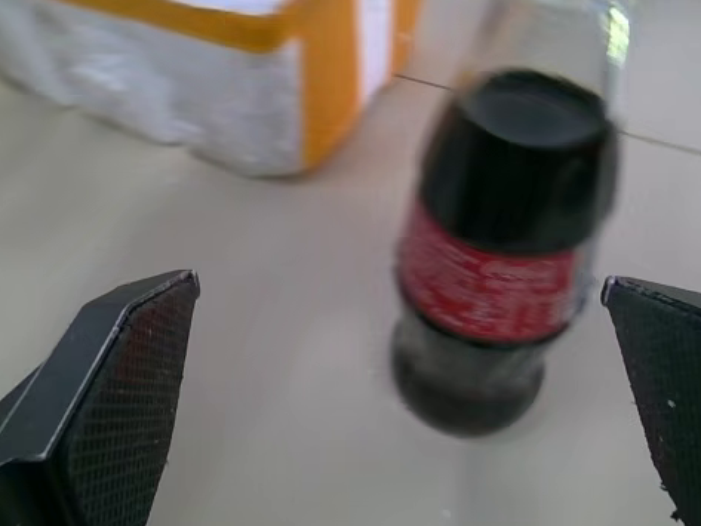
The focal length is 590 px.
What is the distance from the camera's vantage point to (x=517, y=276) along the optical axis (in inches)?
6.07

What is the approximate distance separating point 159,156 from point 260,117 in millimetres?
90

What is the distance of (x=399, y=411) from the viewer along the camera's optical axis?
23.1 cm

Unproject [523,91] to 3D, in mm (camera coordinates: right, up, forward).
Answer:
(40, 40, 138)

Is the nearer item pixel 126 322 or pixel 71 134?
pixel 126 322

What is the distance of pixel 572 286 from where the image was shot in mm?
166

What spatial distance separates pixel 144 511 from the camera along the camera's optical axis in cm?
7.5

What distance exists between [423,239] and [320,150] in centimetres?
15.9

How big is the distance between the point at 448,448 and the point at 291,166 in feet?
0.506

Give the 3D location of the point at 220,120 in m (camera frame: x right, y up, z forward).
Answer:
(-0.060, 0.066, 0.266)

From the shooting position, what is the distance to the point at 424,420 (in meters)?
0.228

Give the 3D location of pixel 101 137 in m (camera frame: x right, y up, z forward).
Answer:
(-0.144, 0.073, 0.329)

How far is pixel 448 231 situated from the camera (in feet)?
0.496

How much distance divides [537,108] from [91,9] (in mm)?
208

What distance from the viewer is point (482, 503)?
208 mm

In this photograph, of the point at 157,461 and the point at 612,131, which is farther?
the point at 612,131

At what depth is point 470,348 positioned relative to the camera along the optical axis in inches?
7.08

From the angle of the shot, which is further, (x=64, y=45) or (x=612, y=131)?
(x=64, y=45)

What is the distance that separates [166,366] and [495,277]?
96mm

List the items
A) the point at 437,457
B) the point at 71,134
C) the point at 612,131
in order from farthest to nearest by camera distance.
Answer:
1. the point at 71,134
2. the point at 437,457
3. the point at 612,131

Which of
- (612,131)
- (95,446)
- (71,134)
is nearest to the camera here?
(95,446)

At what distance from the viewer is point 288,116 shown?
0.264m

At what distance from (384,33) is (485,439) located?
21.8 centimetres
